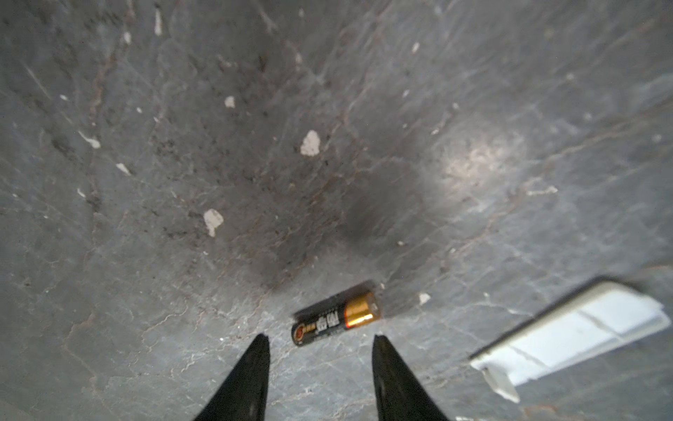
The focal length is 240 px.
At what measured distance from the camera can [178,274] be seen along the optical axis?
0.117 m

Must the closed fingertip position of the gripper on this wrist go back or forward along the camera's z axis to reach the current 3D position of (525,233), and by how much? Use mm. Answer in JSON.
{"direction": "back", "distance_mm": 19}

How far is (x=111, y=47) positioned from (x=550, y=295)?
0.164 m

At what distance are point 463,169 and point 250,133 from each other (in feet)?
0.219

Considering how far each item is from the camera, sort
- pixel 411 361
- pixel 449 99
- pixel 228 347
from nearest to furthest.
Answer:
pixel 449 99 → pixel 411 361 → pixel 228 347

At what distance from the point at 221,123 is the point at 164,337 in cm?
14.1

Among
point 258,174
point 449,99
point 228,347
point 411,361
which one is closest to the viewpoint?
point 449,99

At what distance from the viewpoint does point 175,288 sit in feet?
0.401

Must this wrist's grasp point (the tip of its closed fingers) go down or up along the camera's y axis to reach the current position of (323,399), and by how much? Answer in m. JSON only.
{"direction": "down", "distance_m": 0.061}

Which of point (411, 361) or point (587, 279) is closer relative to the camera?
point (587, 279)

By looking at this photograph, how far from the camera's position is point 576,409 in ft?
0.361

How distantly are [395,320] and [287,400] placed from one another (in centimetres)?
10.7

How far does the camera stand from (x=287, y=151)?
7.7cm

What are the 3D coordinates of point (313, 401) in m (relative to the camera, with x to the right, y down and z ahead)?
(-0.005, 0.116, 0.153)

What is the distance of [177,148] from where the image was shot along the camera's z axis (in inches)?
3.30

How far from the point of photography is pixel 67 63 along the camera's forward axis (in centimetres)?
7.6

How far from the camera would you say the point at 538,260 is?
7.9 centimetres

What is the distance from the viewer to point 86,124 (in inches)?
3.37

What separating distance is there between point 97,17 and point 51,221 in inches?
3.98

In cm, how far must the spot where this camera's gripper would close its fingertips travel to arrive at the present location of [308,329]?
1.6

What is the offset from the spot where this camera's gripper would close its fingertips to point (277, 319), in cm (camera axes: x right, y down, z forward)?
(-2.1, 0.1, 2.5)

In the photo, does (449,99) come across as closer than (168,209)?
Yes

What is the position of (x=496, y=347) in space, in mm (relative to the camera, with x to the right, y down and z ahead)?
(74, 54, 100)

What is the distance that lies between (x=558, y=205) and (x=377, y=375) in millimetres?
78

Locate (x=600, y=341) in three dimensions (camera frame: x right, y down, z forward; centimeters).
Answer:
(10.5, 4.5, 8.8)

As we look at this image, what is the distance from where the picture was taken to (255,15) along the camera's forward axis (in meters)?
0.061

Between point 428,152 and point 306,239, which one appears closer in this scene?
point 428,152
